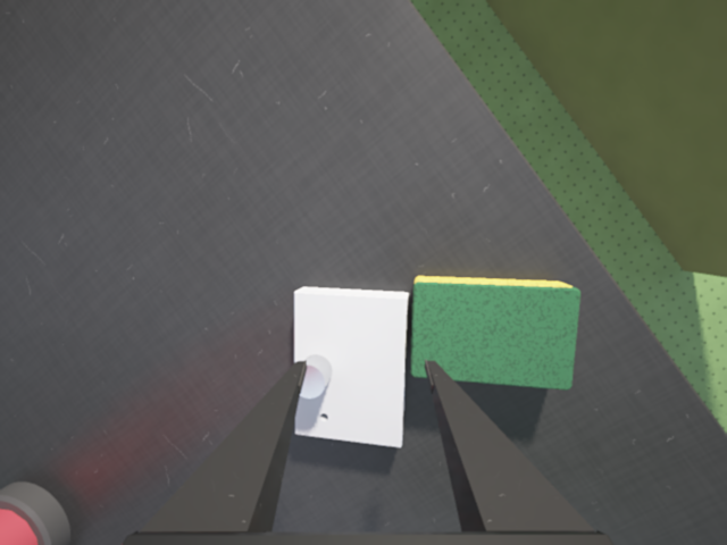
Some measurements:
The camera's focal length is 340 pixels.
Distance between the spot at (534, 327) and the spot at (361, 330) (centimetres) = 10.9
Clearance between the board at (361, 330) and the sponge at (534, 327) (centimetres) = 0.4
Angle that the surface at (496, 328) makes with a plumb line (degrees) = 90
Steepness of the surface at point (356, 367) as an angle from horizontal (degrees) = 0
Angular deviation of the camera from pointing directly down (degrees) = 12
